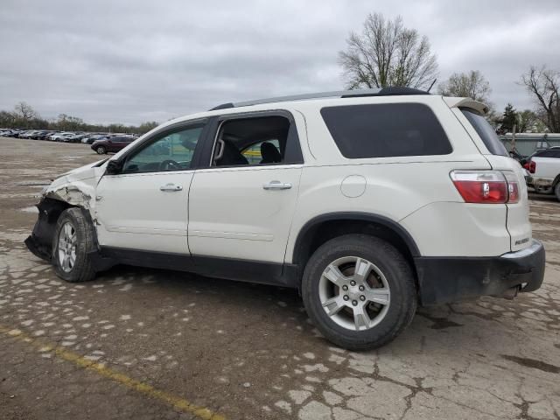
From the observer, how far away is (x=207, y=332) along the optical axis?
11.6ft

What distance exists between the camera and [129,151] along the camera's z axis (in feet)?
14.8

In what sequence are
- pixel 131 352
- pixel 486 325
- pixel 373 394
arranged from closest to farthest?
pixel 373 394, pixel 131 352, pixel 486 325

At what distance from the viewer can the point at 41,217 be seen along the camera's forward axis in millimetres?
5258

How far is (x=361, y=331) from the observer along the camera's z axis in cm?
316

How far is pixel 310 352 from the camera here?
10.6ft

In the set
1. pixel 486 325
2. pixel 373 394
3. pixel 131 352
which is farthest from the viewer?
pixel 486 325

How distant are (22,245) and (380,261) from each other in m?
5.37

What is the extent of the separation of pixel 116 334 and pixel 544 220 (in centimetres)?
909

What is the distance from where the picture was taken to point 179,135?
4316mm

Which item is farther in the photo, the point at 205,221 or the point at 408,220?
the point at 205,221

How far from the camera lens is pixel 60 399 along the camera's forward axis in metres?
2.60

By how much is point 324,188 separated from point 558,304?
2.72m

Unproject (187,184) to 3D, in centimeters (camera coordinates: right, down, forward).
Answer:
(-80, -22, 395)

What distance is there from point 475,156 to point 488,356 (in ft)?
4.68

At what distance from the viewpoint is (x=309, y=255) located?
3512 millimetres

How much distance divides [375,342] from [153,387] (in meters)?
1.47

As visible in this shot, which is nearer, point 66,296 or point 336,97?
point 336,97

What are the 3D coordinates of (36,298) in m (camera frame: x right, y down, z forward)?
(-2.26, 0.82, 4.23)

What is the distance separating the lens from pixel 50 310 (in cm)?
395

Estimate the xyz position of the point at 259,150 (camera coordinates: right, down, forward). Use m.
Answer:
(-0.19, -0.53, 4.13)

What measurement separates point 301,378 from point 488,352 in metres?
1.44

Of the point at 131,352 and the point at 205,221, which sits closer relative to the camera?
the point at 131,352
